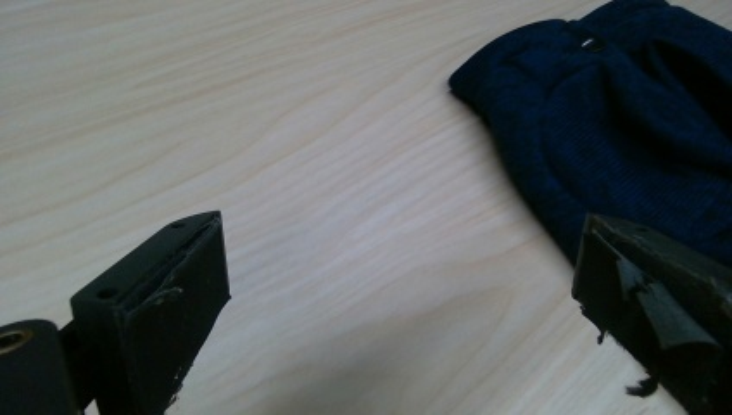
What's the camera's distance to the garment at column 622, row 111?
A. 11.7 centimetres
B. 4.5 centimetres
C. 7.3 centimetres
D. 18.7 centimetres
D. 18.7 centimetres
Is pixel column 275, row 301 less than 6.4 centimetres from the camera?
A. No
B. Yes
A. No
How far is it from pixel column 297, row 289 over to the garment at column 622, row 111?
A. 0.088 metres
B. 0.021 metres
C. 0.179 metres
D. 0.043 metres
C. 0.179 metres
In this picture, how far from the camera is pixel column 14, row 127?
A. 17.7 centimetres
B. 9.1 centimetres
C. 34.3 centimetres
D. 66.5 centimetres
A. 17.7 centimetres
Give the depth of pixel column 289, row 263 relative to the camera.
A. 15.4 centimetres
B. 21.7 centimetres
A. 15.4 centimetres
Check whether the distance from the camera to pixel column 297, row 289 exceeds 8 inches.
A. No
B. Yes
A. No
